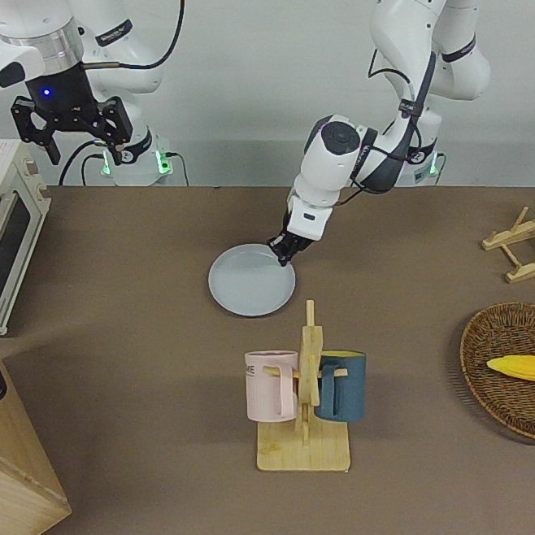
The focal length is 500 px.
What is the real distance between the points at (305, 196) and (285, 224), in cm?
10.0
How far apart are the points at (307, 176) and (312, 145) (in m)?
0.054
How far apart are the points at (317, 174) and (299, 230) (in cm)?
10.8
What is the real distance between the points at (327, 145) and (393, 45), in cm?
20.9
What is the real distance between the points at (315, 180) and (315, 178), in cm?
0.5
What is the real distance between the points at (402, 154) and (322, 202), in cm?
17.1
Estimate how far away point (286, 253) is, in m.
1.056
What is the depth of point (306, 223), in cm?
90.7
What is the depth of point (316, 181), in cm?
86.5
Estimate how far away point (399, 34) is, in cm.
83.1
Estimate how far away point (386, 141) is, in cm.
91.0
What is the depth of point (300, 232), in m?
0.904
